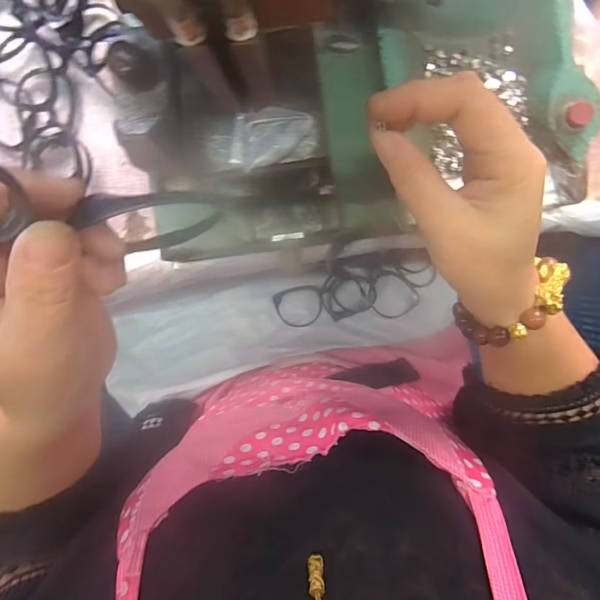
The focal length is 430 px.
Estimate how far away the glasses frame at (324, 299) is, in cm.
58.9
